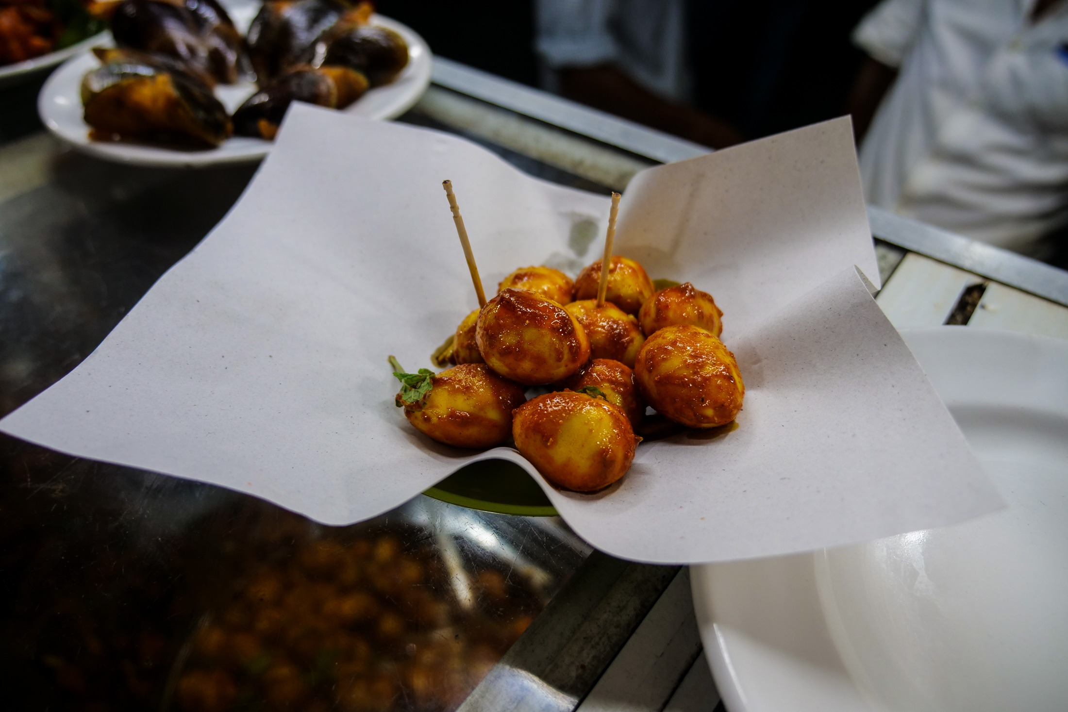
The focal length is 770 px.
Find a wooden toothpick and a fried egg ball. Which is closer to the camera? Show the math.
Wooden toothpick: pixel (465, 242), depth ≈ 22.4 cm
Fried egg ball: pixel (575, 440), depth ≈ 19.2 cm
Comparison: 19.2 < 22.4
Answer: fried egg ball
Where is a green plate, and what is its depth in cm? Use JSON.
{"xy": [493, 490], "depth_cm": 20.0}
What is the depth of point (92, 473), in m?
0.24
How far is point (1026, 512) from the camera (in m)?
0.20
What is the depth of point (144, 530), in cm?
22.3
